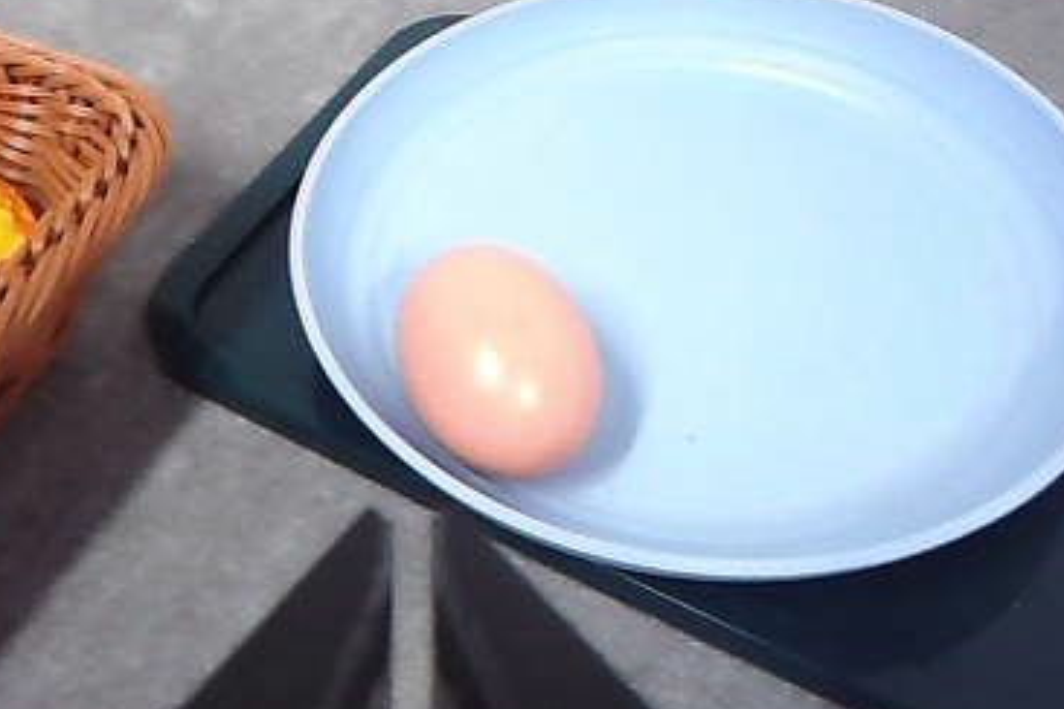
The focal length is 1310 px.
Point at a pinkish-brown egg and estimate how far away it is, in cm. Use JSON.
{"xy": [492, 344], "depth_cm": 28.4}
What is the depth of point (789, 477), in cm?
29.7
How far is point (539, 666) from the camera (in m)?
0.091
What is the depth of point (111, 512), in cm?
31.1
